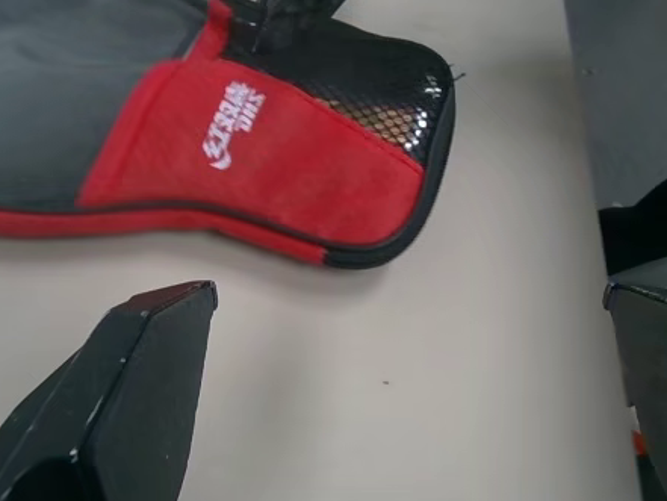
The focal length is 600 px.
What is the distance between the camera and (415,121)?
245mm

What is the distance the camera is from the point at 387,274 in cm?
22.3

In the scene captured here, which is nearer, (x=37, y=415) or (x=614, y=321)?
(x=37, y=415)

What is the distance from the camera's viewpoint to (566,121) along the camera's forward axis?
0.29 meters

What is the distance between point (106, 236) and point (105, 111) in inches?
1.97

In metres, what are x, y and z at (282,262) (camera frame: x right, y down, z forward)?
(-0.019, 0.005, 0.219)

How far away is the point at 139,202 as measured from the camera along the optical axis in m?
0.21

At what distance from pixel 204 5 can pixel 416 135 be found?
0.11m

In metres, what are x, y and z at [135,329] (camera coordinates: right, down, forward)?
(-0.024, 0.010, 0.074)

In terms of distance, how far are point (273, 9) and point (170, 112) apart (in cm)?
6.2

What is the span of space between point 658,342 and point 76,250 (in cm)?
18.5

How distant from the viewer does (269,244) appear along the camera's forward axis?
8.43 inches

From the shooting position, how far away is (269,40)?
0.25 meters

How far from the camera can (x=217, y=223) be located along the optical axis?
212mm

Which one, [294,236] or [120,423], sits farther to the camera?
[294,236]

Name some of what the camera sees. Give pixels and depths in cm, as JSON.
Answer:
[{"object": "case", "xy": [227, 133], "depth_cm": 22.2}]

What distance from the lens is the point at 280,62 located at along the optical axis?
0.25 metres

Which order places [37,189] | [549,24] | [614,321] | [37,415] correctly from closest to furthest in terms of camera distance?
[37,415]
[614,321]
[37,189]
[549,24]
